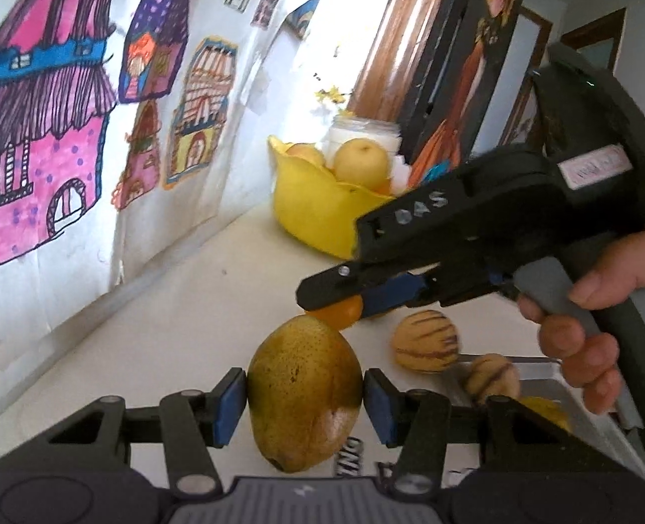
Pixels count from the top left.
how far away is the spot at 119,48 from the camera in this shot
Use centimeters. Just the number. 11.9
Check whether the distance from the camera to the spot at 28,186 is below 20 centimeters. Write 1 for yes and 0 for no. 1
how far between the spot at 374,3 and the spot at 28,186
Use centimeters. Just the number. 51.1
